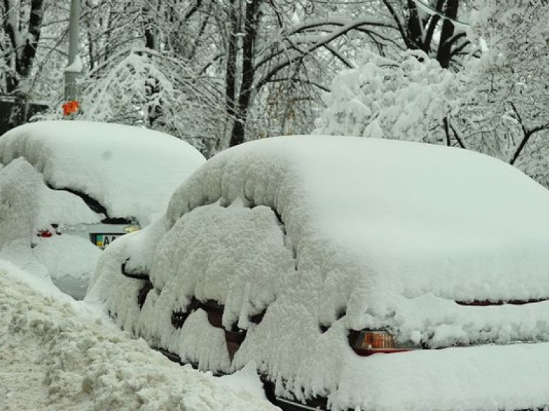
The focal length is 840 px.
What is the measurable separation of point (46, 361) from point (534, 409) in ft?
9.07

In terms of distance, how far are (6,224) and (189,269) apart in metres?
4.00

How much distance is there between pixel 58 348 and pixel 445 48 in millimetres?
14947

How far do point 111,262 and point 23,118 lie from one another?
16.7 meters

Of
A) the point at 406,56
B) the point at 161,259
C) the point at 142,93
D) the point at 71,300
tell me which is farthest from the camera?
the point at 142,93

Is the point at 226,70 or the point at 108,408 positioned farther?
the point at 226,70

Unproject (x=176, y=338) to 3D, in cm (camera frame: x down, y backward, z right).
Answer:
(80, -507, -59)

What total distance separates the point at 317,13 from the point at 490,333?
1882 centimetres

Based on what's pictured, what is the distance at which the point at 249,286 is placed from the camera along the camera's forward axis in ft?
14.1

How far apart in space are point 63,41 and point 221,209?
2178 centimetres

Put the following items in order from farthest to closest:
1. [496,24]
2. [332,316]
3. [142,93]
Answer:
[142,93]
[496,24]
[332,316]

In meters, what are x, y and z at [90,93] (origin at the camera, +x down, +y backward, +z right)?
(-2.29, -17.23, -3.77)

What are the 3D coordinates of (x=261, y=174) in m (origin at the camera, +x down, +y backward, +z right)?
(-0.17, -4.69, -0.07)

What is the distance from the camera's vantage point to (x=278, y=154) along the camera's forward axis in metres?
4.66

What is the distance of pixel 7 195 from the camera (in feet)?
27.8

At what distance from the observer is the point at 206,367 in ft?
15.3

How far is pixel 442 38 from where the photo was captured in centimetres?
1844

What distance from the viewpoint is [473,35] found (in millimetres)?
11023

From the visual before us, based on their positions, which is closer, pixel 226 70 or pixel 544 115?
pixel 544 115

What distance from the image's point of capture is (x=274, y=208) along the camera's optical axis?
451 centimetres

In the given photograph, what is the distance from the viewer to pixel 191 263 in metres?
4.95

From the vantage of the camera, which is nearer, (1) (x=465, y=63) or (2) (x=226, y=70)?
(1) (x=465, y=63)

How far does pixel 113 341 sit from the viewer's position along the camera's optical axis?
5.14 m
